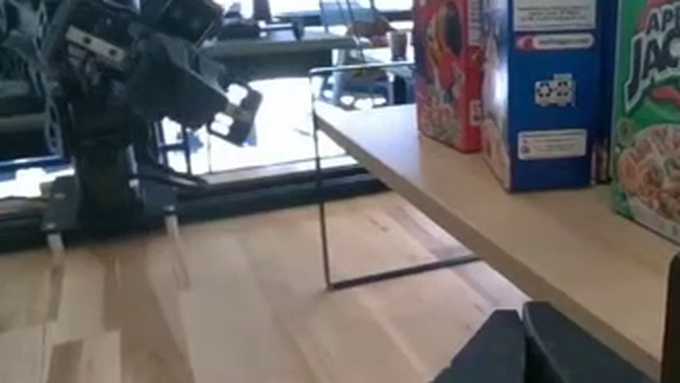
[request] From this vantage point, how far off is the spot at (150, 150)?
Options: 75.7 cm | 110.4 cm
[reply] 75.7 cm
[request] Need the farther of the spot at (130, 230) and the spot at (207, 111) from the camera.
Options: the spot at (207, 111) | the spot at (130, 230)
[reply] the spot at (130, 230)
[request] Depth to the spot at (556, 144), please.
Options: 55.6 cm | 29.9 cm
[reply] 29.9 cm
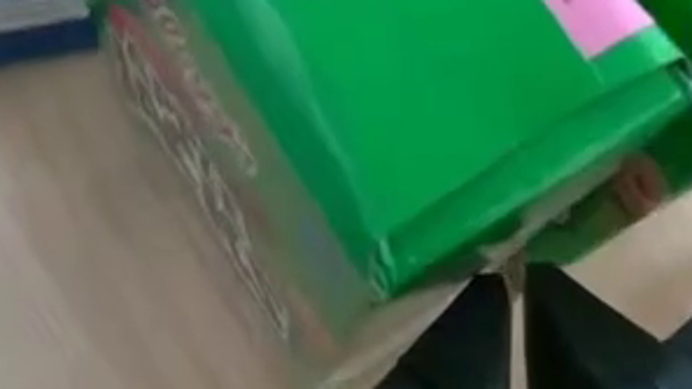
[request] From this vantage point, how far off is the spot at (653, 68)?
Options: 16.9 cm | 25.9 cm | 11.0 cm | 7.2 cm
[reply] 7.2 cm
[request] Need the farther of the spot at (530, 182) and the spot at (68, 105) from the camera.
Options: the spot at (530, 182) | the spot at (68, 105)
[reply] the spot at (68, 105)
[request] Depth to the spot at (178, 248), please.
Options: 32.2 cm | 18.5 cm | 56.1 cm
[reply] 18.5 cm
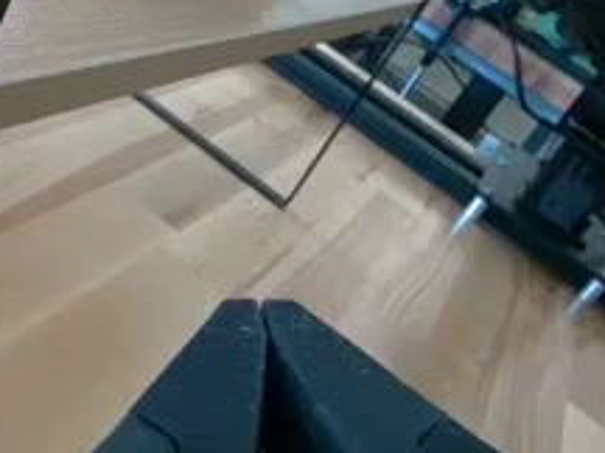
[request] From this vantage point, how far off is the spot at (555, 325)?
Options: 24.7 cm | 106.4 cm | 40.2 cm | 65.4 cm
[reply] 65.4 cm
[request] Need the farther of the spot at (197, 364) and the spot at (163, 160) from the camera.
Options: the spot at (197, 364) | the spot at (163, 160)
[reply] the spot at (163, 160)
[request] Depth to the spot at (334, 219), please.
Options: 125.8 cm | 58.7 cm
[reply] 58.7 cm
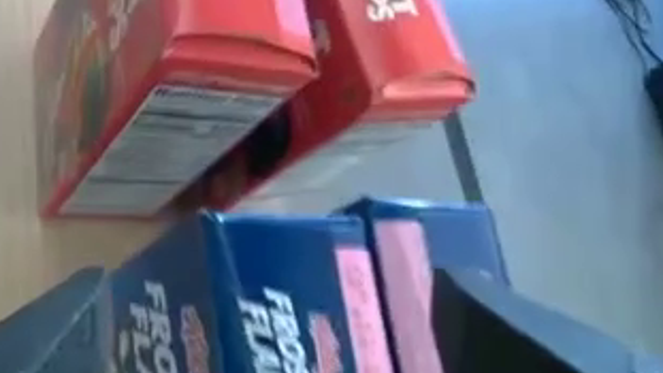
[request] From this vantage point, how far off is the spot at (186, 86)?
Options: 4.0 cm | 8.1 cm | 16.6 cm | 33.9 cm
[reply] 16.6 cm
[request] Need the farther of the spot at (625, 165) and the spot at (252, 99) from the camera.
Options: the spot at (625, 165) | the spot at (252, 99)
[reply] the spot at (625, 165)
[request] Depth to the spot at (418, 295), please.
Options: 16.0 cm | 28.2 cm
[reply] 16.0 cm
